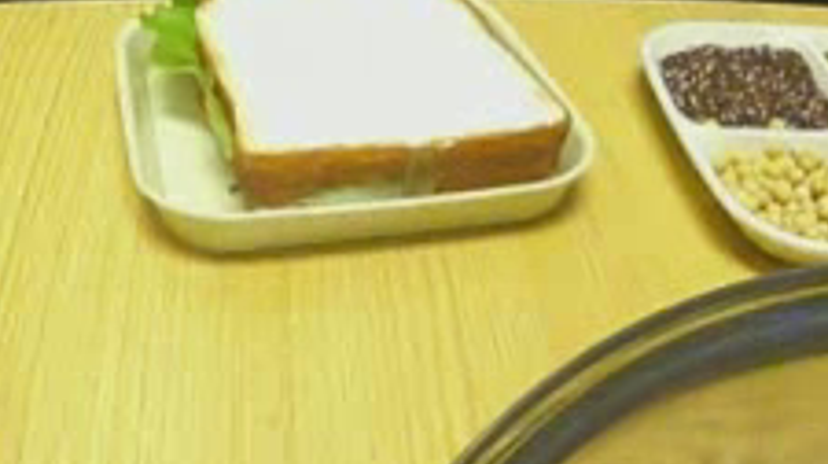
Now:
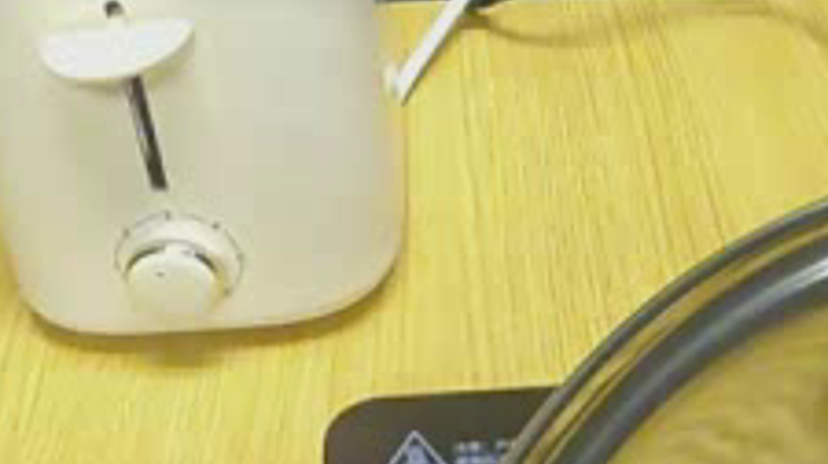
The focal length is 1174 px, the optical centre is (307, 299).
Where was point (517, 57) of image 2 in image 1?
out of view
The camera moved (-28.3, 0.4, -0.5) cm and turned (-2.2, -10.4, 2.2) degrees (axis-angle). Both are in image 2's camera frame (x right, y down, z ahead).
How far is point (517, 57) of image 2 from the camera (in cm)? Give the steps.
In image 1: out of view, so can't triangulate
Depth by eye ≈ 45.2 cm
